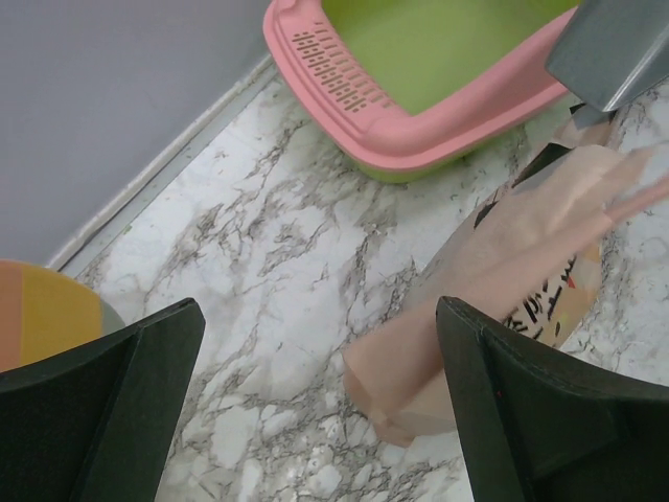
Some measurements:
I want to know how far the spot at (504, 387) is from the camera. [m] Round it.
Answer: Approximately 0.09 metres
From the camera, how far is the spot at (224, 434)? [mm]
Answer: Approximately 388 millimetres
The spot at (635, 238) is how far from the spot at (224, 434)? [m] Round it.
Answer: Approximately 0.46 metres
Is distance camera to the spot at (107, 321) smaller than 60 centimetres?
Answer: Yes
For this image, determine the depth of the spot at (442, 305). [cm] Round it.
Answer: Approximately 14 centimetres
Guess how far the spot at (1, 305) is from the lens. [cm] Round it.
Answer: Approximately 24 centimetres
